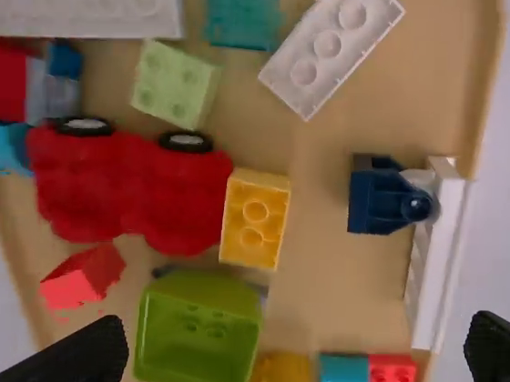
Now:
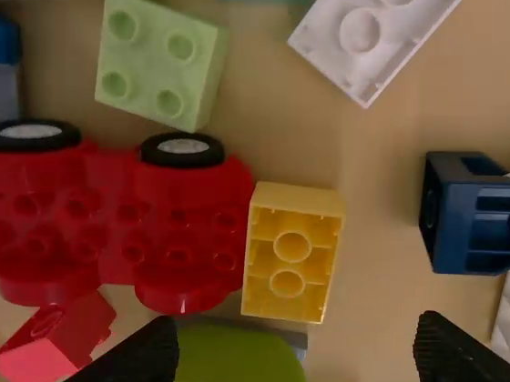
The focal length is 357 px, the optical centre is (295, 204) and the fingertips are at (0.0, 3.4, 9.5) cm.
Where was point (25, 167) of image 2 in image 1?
[78, 146]
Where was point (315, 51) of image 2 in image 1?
[275, 83]
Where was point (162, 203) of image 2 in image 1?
[169, 175]
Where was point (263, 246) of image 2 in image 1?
[236, 213]
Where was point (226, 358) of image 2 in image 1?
[206, 289]
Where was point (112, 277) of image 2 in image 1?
[130, 229]
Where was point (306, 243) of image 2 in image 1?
[265, 210]
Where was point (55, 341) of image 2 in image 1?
[85, 273]
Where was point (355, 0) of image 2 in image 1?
[300, 53]
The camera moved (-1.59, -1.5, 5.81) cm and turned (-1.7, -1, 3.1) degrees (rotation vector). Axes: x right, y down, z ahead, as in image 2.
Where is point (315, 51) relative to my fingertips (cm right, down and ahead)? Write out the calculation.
Match in image 1: (275, 83)
Lens distortion: small
Without the rotation = (275, 83) rotated by (1.7, 1, -3.1) degrees = (274, 72)
Disparity in x = 274 - 315 = -41 px
Pixels from centre = 274 - 295 = -21 px
Depth = (focal length · move right - pixels from centre · move ahead) / disparity = (357 · (-1.59) - (-21) · 5.81) / (-41) = (-567.63 - (-122.01)) / (-41) = -445.62 / (-41) = 10.9 cm
Right of the camera = (x - centre x) · depth / focal length = (315 - 295) · 10.9 / 357 = 0.6 cm
Down from the camera = (y - centre y) · depth / focal length = (51 - 204) · 10.9 / 357 = -4.7 cm
Offset = (right, down, depth) - fingertips = (0.6, -4.7, 10.9) - (0.0, 3.4, 9.5) = (0.6, -8.1, 1.4) cm
Between the fingers? no
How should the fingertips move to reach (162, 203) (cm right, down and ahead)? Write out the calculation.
Match in image 1: (169, 175)
Lens distortion: small
Without the rotation = (169, 175) rotated by (1.7, 1, -3.1) degrees = (174, 171)
Disparity in y = 171 - 203 = -32 px
Pixels from centre = 171 - 204 = -33 px
Depth = (focal length · move down - pixels from centre · move ahead) / disparity = (357 · (-1.5) - (-33) · 5.81) / (-32) = (-535.5 - (-191.73)) / (-32) = -343.77 / (-32) = 10.7 cm
Right of the camera = (x - centre x) · depth / focal length = (162 - 295) · 10.7 / 357 = -4.0 cm
Down from the camera = (y - centre y) · depth / focal length = (203 - 204) · 10.7 / 357 = 0.0 cm
Offset = (right, down, depth) - fingertips = (-4.0, 0.0, 10.7) - (0.0, 3.4, 9.5) = (-4.0, -3.4, 1.2) cm
Between the fingers? no
